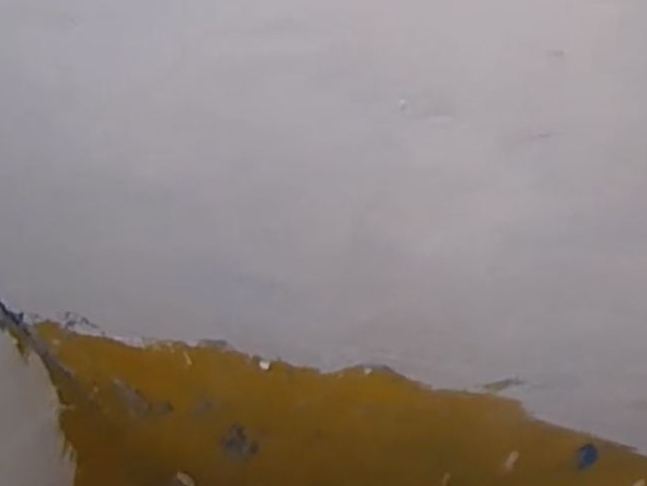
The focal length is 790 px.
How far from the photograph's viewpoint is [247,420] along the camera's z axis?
1.19 meters

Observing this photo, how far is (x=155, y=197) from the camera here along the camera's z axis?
29.26 inches

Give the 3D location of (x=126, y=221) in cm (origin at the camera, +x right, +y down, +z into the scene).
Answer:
(-18.3, -1.8, 78.6)

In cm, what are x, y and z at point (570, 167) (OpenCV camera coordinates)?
(18.5, -5.5, 57.8)

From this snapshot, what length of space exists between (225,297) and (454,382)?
0.28 metres

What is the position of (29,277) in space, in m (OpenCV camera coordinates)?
(-0.321, 0.042, 0.928)

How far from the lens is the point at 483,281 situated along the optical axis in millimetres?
718

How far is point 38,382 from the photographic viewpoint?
106.4 cm

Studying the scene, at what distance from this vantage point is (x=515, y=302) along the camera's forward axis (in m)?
0.75

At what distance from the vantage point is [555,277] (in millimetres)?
697

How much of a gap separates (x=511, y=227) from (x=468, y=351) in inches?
9.10

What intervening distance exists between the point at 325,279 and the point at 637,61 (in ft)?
1.23

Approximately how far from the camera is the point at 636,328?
74.8 cm

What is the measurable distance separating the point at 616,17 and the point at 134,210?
471mm

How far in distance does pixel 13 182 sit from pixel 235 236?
206 mm

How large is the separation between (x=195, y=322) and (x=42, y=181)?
0.831 ft

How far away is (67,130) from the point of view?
0.69 meters

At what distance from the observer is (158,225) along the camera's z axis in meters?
0.78
